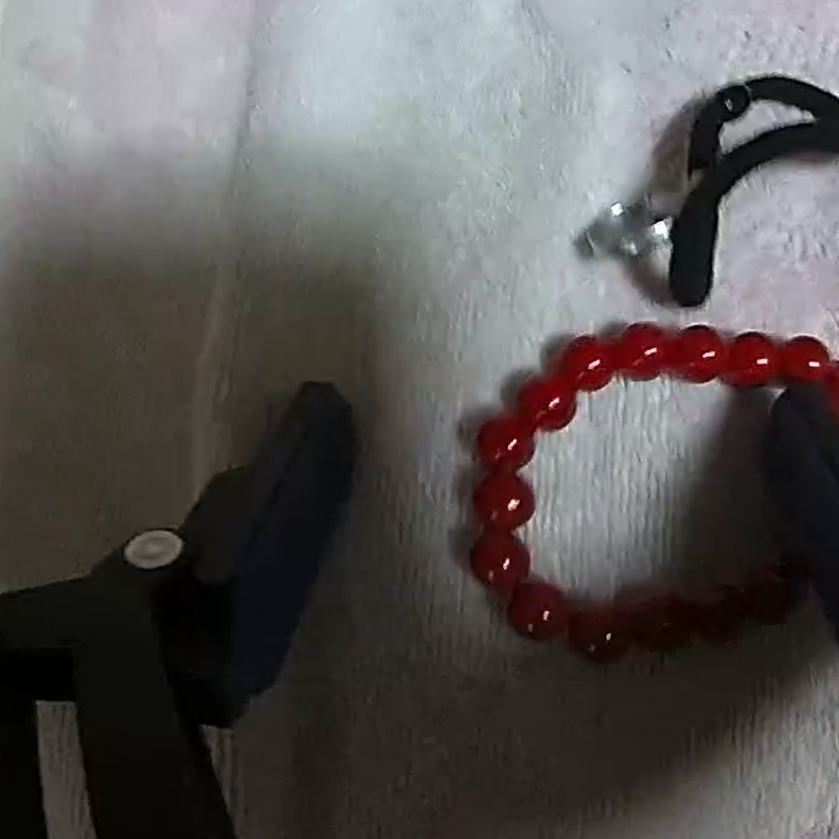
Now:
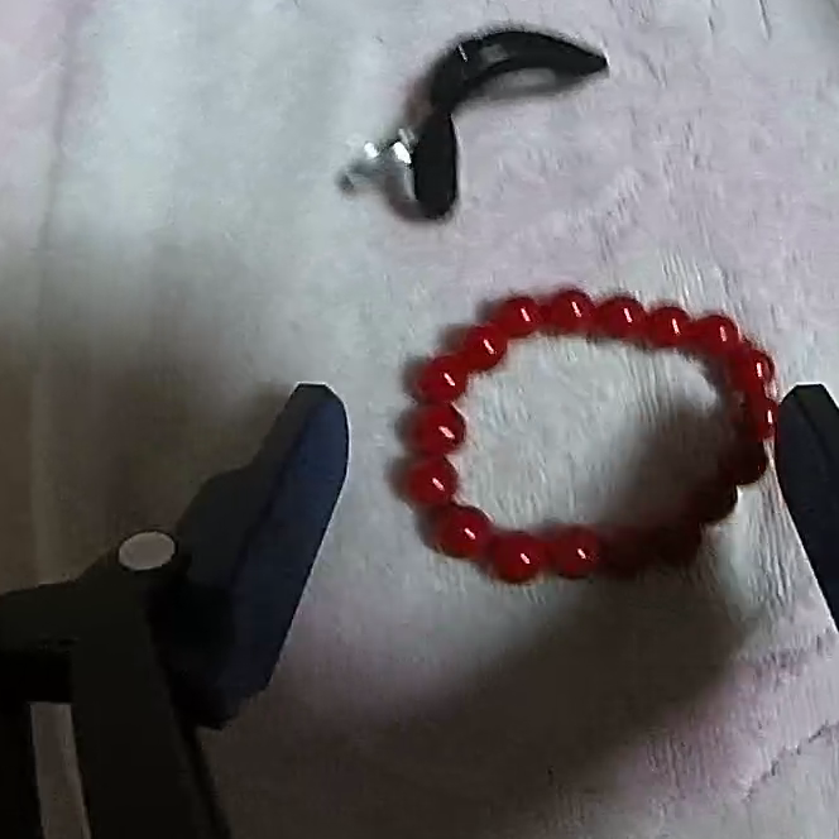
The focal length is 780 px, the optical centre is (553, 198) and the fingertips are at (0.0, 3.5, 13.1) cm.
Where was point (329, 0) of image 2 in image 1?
[568, 13]
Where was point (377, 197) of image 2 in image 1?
[618, 267]
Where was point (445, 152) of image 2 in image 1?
[705, 228]
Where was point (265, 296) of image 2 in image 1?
[471, 365]
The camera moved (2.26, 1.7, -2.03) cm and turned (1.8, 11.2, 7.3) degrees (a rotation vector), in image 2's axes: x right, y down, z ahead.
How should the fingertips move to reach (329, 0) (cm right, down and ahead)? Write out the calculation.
Match in image 1: (568, 13)
Lens distortion: too large to triangulate
Depth ≈ 19.1 cm
Right of the camera ≈ -5.8 cm
Down from the camera ≈ -5.1 cm
Offset = (right, down, depth) − fingertips = (-5.8, -5.1, 19.1) − (0.0, 3.5, 13.1) = (-5.8, -8.6, 6.0) cm
Would closing now pinch that exact spot? no
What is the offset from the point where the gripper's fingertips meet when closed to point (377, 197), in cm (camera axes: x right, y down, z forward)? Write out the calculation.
Match in image 1: (618, 267)
Lens distortion: small
Without the rotation = (618, 267) rotated by (-1.8, -11.2, -7.3) degrees = (475, 293)
Disparity in x = 475 − 377 = 98 px
Pixels from centre = 475 − 553 = -78 px
Depth = (focal length × move right − pixels from centre × move ahead) / disparity = (780 × 2.26 − (-78) × (-2.03)) / 98 = (1762.8 − 158.34) / 98 = 1604.46 / 98 = 16.4 cm
Right of the camera = (x − centre x) × depth / focal length = (377 − 553) × 16.4 / 780 = -3.7 cm
Down from the camera = (y − centre y) × depth / focal length = (197 − 198) × 16.4 / 780 = 0.0 cm
Offset = (right, down, depth) − fingertips = (-3.7, 0.0, 16.4) − (0.0, 3.5, 13.1) = (-3.7, -3.5, 3.3) cm
Would closing now pinch that exact spot? no
